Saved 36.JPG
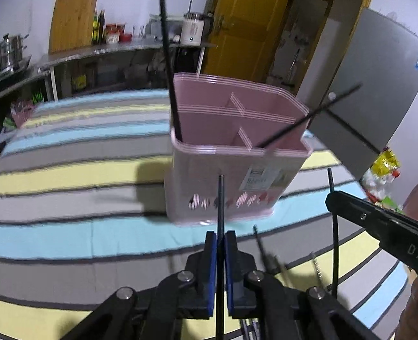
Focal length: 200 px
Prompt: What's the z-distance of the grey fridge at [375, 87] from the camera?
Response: 723 mm, roughly.

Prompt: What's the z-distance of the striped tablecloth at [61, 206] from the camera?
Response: Around 201 mm.

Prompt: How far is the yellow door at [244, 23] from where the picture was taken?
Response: The yellow door at [244, 23] sits about 1318 mm away.

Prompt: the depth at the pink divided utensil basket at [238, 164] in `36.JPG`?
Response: About 176 mm from the camera.

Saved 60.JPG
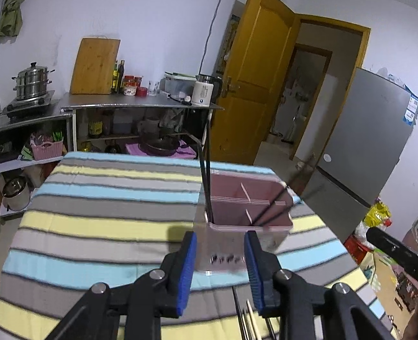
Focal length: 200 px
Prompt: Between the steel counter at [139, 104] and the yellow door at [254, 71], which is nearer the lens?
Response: It's the steel counter.

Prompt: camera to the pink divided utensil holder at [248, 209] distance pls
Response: Roughly 299 mm.

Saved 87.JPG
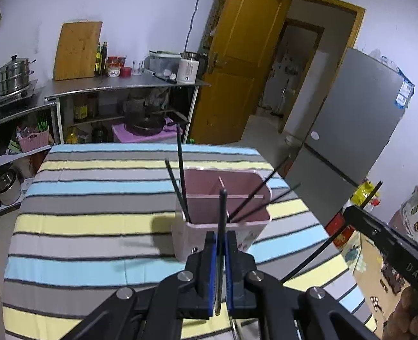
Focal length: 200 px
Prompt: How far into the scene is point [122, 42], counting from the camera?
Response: Somewhere near 1185 mm.

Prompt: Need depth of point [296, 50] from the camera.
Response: Point [296, 50] sits about 3044 mm away.

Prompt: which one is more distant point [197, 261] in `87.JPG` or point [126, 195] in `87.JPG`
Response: Point [126, 195] in `87.JPG` is deeper.

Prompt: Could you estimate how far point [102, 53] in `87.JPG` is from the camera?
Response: It's roughly 1113 mm from the lens.

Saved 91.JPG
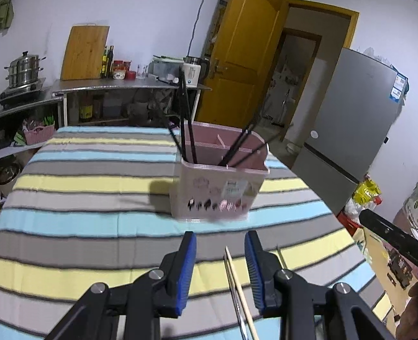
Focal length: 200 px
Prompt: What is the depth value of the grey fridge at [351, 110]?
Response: It's about 951 mm away.

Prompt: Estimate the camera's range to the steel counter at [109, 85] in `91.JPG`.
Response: Close to 1044 mm.

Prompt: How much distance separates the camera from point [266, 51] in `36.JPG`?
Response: That's 1723 mm.

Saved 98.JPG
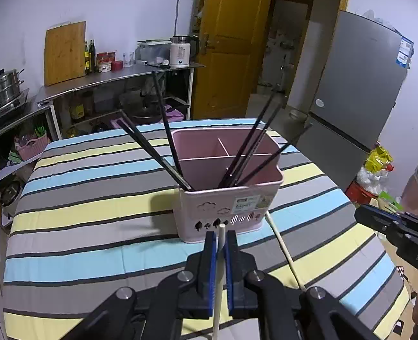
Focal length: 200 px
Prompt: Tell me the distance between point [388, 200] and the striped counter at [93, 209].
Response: Approximately 1489 mm.

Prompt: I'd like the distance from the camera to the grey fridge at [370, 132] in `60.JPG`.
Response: I'd estimate 881 mm.

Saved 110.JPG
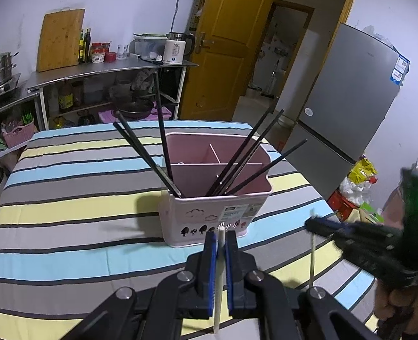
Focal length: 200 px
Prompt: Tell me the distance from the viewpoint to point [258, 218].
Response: Roughly 361 mm.

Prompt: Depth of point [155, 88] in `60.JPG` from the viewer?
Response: It's 1495 mm away.

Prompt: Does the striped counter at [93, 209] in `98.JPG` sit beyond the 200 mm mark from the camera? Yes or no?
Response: Yes

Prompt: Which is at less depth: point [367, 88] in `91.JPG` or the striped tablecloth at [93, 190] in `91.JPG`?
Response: The striped tablecloth at [93, 190] in `91.JPG` is closer.

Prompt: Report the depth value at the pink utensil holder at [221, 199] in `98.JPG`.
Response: Maybe 245 mm.

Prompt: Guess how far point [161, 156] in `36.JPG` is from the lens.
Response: Approximately 300 mm.

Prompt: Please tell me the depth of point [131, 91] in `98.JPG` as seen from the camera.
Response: I'd estimate 1429 mm.

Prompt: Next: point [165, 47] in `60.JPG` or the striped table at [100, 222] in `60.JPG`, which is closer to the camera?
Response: That would be the striped table at [100, 222] in `60.JPG`.

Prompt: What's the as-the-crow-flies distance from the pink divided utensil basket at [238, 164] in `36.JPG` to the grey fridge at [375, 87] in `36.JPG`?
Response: They're about 1138 mm apart.

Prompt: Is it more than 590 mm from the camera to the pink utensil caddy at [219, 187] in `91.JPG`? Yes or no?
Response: No

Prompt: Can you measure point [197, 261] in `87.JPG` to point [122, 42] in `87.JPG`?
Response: Close to 1653 mm.

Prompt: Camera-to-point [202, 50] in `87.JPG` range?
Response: About 1681 mm from the camera.

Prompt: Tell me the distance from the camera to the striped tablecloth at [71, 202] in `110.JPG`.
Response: It's roughly 285 mm from the lens.

